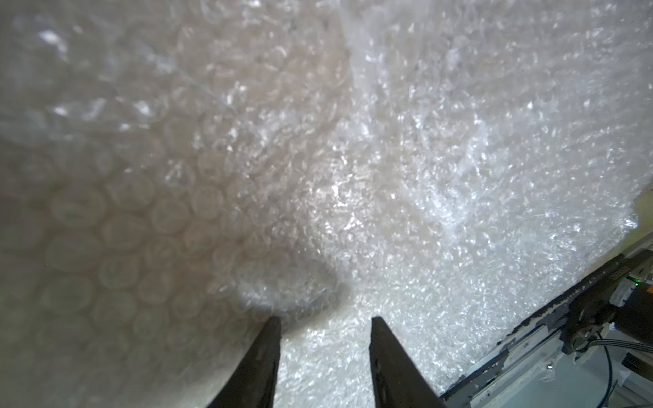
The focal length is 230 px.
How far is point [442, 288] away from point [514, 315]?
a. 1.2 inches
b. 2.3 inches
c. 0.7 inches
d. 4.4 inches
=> d
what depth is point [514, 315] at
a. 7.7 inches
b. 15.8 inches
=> a
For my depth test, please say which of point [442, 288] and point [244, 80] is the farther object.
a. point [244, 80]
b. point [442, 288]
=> b
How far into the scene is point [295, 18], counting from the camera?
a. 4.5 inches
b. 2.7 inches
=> b
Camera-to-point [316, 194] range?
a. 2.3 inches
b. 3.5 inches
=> b
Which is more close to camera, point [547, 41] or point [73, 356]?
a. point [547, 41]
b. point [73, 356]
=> b
